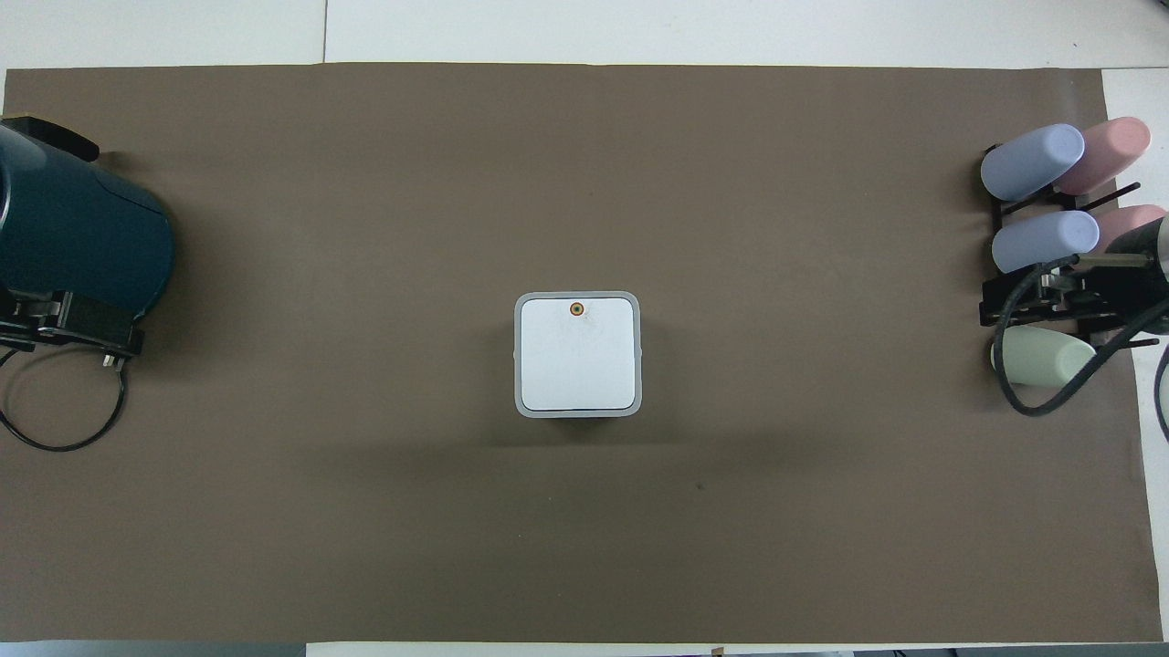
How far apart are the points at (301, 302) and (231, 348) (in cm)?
11.2
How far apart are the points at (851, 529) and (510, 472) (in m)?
0.457
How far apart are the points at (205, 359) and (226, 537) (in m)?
0.237
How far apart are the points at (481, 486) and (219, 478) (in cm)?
35.1
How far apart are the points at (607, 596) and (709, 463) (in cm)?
21.9
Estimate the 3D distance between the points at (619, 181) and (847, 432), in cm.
46.4
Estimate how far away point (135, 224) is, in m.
0.790
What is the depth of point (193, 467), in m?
0.839
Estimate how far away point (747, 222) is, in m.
0.876
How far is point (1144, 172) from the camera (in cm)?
88.1
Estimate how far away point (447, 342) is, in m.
0.853
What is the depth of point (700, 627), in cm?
81.5
